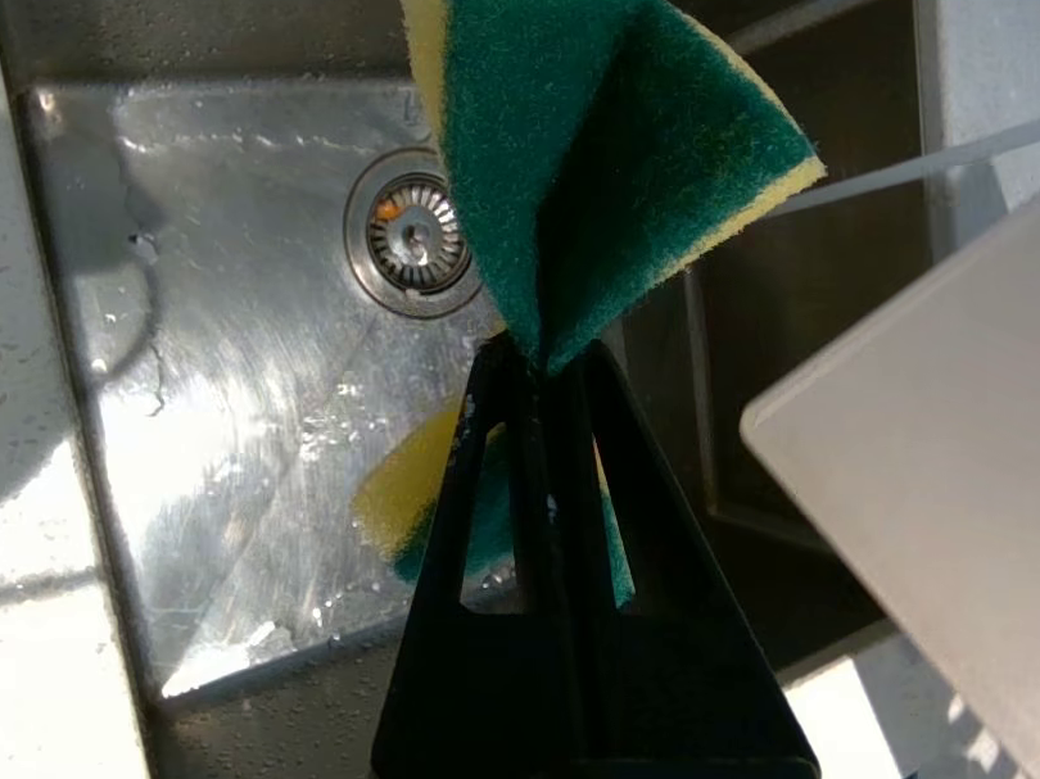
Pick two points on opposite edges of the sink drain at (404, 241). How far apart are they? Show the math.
Real size ≈ 10.6 cm
Edges: (376, 161), (430, 316)
Apparent size = √((430 − 376)² + (316 − 161)²) = 164 px
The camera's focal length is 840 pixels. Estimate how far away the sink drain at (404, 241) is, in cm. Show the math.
Depth = focal length × real size / apparent size = 840 × 10.6 / 164 = 54.3 cm
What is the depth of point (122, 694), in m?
0.288
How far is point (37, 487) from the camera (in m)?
0.271
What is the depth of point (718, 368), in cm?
65.6
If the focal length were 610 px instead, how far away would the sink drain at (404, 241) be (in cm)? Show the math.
Depth = focal length × real size / apparent size = 610 × 10.6 / 164 = 39.4 cm
